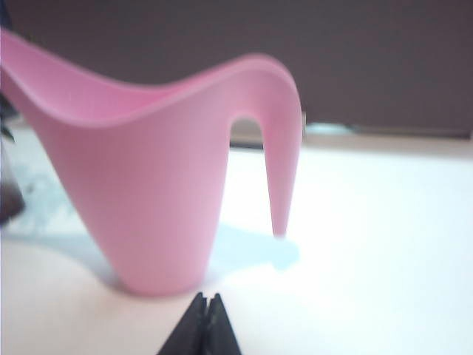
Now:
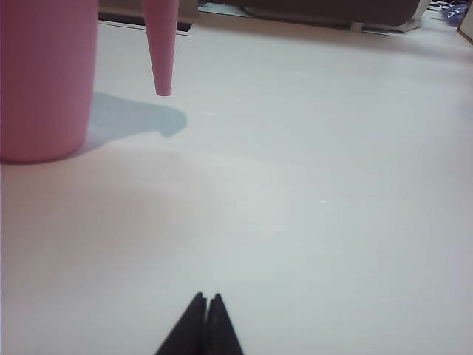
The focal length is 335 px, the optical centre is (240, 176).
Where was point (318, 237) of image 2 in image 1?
out of view
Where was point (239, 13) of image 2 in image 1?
[345, 133]
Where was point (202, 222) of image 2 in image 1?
out of view
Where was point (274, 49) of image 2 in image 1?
[385, 166]
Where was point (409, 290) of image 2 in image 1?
out of view
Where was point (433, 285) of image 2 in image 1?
out of view
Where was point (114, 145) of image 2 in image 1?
[230, 282]
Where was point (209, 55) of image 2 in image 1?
[318, 177]
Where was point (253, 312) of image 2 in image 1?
out of view
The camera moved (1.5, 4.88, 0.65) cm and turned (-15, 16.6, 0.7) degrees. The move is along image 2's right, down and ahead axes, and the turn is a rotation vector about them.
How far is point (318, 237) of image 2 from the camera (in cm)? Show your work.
Same point in image 1: out of view, so can't triangulate
Depth: about 26.6 cm
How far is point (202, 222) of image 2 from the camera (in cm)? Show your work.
Same point in image 1: out of view, so can't triangulate
Depth: about 26.6 cm
